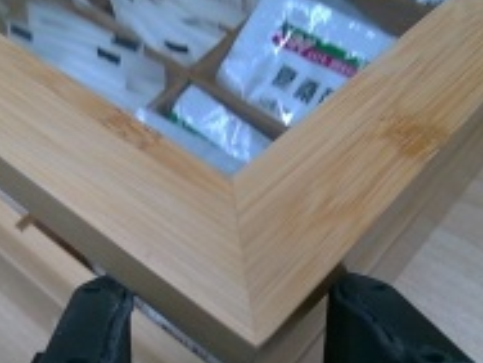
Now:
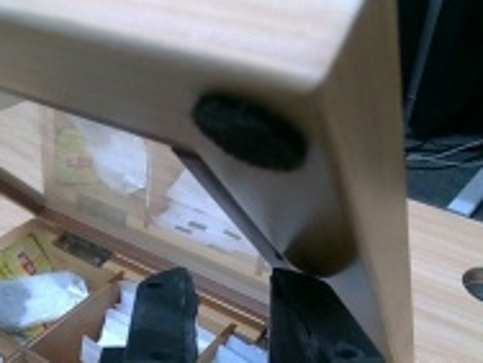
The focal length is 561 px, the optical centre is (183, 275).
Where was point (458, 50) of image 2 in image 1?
out of view
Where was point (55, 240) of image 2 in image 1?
out of view
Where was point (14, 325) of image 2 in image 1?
out of view
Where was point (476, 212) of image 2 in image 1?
out of view
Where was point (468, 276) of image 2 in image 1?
out of view
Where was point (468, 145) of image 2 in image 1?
out of view
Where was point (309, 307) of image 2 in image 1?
on the gripper
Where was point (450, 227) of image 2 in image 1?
out of view
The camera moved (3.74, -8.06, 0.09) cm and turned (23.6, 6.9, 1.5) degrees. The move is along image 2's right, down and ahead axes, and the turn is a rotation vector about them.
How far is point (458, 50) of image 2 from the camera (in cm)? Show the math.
Same point in image 1: out of view, so can't triangulate
Depth by eye ~ 208.7 cm
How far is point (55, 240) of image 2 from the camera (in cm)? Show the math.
Same point in image 1: out of view, so can't triangulate
Depth by eye ~ 32.2 cm
